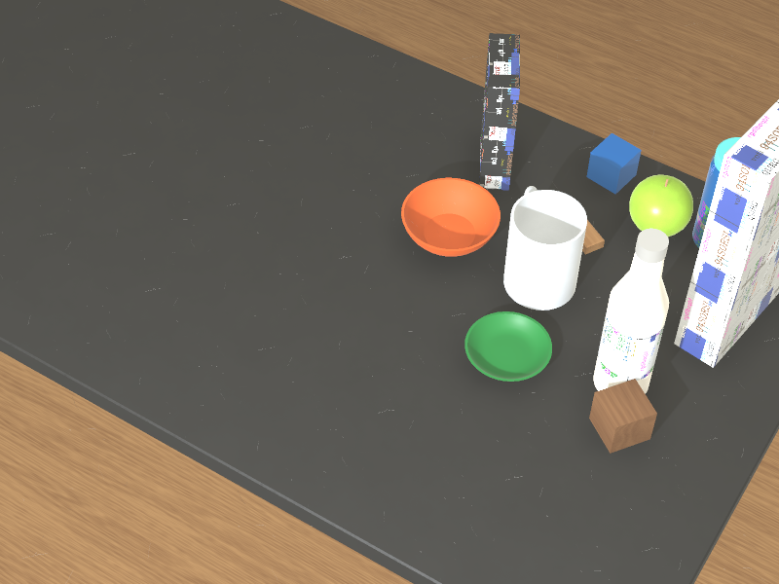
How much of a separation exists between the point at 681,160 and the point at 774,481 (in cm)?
78.5

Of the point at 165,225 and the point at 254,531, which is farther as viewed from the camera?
the point at 254,531

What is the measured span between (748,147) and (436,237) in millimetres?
433

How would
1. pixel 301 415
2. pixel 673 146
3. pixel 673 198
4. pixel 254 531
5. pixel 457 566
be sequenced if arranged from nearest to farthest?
1. pixel 457 566
2. pixel 301 415
3. pixel 673 198
4. pixel 254 531
5. pixel 673 146

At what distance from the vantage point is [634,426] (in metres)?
1.51

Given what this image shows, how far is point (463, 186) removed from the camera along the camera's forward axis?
1732mm

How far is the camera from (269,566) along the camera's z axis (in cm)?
246.1

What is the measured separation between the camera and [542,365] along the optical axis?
158.5 centimetres

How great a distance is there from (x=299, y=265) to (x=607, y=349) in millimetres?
380

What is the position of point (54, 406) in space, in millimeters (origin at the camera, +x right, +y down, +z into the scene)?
(-606, 207, 2661)

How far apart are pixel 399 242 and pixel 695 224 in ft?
1.13

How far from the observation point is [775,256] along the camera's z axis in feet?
5.12

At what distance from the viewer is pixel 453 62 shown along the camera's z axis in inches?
128.09

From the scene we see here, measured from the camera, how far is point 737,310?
1552 mm

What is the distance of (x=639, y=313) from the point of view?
1463mm

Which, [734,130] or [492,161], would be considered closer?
[492,161]

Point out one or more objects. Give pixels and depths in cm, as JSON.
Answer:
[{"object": "box", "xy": [500, 110], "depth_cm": 166.9}, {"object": "bowl", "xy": [450, 216], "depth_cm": 173.8}]

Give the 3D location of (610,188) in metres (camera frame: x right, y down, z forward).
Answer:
(0.265, -0.125, 1.769)
